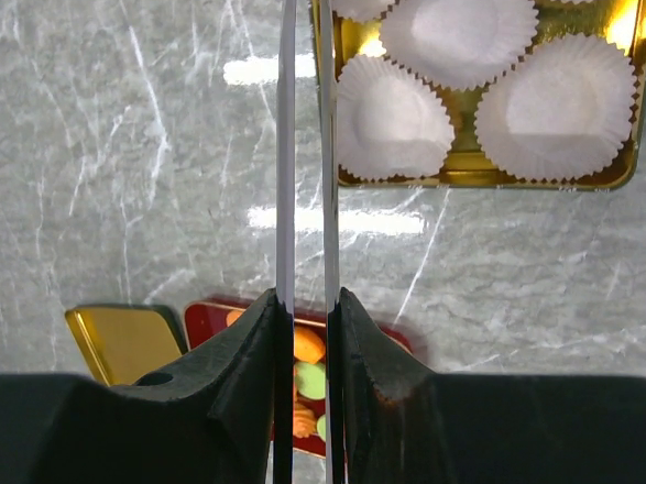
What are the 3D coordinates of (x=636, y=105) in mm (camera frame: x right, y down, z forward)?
(162, -71, 221)

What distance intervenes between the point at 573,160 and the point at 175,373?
9.56 inches

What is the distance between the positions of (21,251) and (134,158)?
0.26m

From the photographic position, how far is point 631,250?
0.907 feet

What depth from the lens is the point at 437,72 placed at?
0.25 metres

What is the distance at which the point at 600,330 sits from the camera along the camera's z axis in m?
0.30

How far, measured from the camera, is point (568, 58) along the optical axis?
0.749 ft

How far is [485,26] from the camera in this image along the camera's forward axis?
23.6cm

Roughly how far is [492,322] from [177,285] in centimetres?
31.0

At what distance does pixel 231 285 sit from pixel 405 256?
0.585ft

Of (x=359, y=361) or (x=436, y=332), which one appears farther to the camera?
(x=436, y=332)

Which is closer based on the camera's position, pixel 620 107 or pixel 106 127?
pixel 620 107

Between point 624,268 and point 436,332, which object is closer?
point 624,268

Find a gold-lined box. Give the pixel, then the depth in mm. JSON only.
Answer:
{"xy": [471, 176], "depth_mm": 270}

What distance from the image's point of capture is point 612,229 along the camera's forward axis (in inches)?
10.86

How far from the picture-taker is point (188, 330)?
0.45 metres

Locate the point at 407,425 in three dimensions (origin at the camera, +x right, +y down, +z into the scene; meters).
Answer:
(0.007, 0.016, 0.037)

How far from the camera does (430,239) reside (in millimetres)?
327
